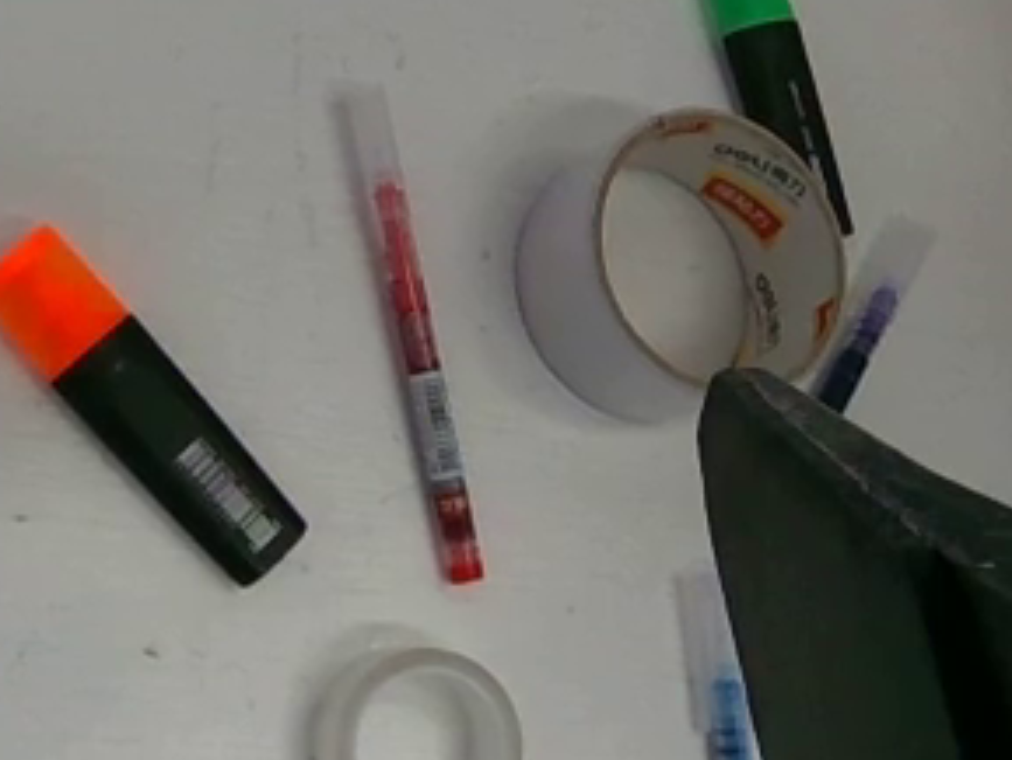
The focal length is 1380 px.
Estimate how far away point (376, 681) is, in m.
0.348
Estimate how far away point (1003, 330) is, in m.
0.468
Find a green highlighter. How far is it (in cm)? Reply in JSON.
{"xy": [751, 1], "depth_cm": 44.5}
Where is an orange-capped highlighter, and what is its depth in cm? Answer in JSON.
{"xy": [57, 313], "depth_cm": 34.5}
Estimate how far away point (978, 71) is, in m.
0.493
